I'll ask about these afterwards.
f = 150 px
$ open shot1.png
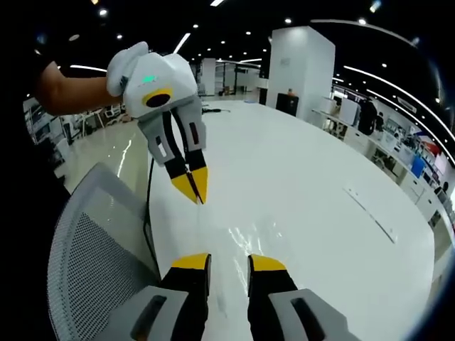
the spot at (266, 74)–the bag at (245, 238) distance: 384.2 cm
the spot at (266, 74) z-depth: 287.0 cm
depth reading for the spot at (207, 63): 478.6 cm
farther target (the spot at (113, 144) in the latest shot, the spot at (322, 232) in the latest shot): the spot at (113, 144) in the latest shot
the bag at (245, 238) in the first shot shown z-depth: 27.8 cm
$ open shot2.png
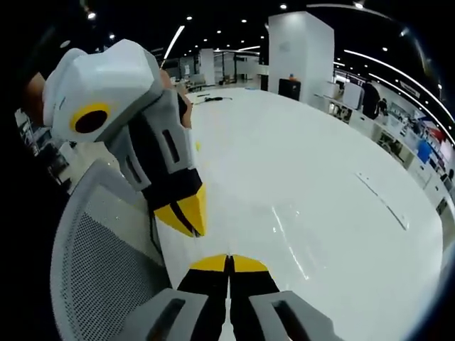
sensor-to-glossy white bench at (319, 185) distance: 33.9 cm
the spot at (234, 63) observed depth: 453.0 cm
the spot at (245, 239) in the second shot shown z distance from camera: 24.8 cm
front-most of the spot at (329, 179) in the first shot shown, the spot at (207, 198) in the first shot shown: the spot at (207, 198) in the first shot shown
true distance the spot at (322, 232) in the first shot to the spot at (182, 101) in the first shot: 36.7 cm
